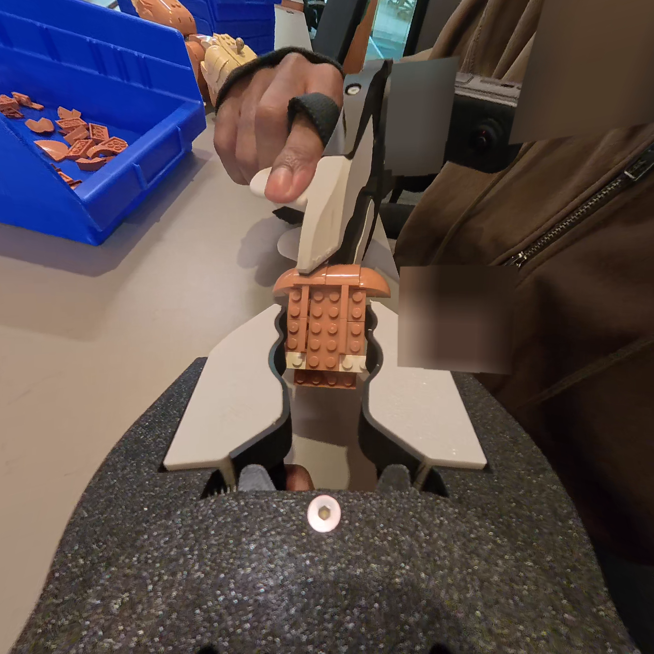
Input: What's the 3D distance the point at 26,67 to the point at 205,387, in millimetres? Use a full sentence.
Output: The real-world distance between the point at 26,67 and the point at 205,387 is approximately 466 mm.
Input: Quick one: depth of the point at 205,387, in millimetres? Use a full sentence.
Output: From where the picture was taken, the point at 205,387 is about 81 mm away.
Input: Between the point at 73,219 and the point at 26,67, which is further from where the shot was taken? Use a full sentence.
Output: Between the point at 26,67 and the point at 73,219, the object deeper in the scene is the point at 26,67.
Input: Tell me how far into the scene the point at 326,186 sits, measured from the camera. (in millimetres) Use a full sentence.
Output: The point at 326,186 sits 128 mm from the camera.
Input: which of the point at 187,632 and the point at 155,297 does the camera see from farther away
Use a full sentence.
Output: Out of the point at 187,632 and the point at 155,297, the one further from the camera is the point at 155,297.
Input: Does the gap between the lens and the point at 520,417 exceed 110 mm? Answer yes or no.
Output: yes
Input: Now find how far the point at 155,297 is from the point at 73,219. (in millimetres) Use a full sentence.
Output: The real-world distance between the point at 73,219 and the point at 155,297 is approximately 79 mm.
